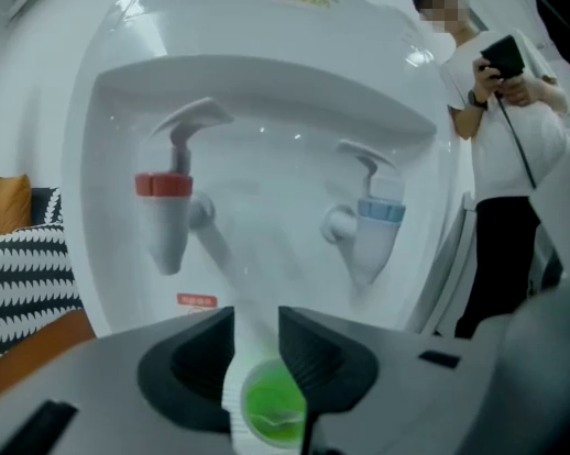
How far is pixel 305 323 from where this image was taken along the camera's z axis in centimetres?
8.6

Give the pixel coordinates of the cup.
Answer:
[270,409]

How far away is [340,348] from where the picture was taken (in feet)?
0.198

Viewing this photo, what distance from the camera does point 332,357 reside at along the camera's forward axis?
0.208 ft

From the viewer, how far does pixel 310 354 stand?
3.05 inches

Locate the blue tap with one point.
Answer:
(375, 235)

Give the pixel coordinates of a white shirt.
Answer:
(528, 146)

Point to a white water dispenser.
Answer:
(260, 123)

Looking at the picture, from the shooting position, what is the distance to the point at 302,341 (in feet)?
0.279

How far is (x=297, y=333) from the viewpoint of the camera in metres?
0.089

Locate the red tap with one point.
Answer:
(163, 220)
